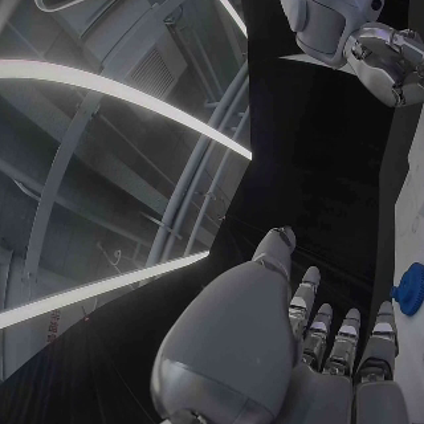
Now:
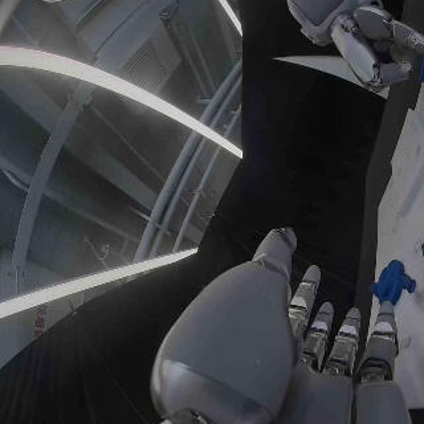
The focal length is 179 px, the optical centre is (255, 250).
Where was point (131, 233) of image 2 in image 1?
[143, 238]
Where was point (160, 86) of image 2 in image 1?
[168, 92]
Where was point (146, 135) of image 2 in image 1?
[155, 141]
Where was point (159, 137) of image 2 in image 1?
[168, 142]
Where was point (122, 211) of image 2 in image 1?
[134, 216]
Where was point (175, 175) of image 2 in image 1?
[185, 179]
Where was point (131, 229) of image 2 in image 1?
[143, 234]
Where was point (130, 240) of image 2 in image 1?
[142, 245]
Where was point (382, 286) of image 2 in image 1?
[403, 292]
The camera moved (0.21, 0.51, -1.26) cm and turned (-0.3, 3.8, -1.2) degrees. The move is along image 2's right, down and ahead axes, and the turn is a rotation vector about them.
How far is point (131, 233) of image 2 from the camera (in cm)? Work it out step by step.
Same point in image 1: (143, 238)
Lens distortion: too large to triangulate
Depth ~ 221.8 cm
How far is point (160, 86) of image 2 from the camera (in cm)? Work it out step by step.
Same point in image 1: (168, 92)
Lens distortion: too large to triangulate
Depth ~ 189.9 cm
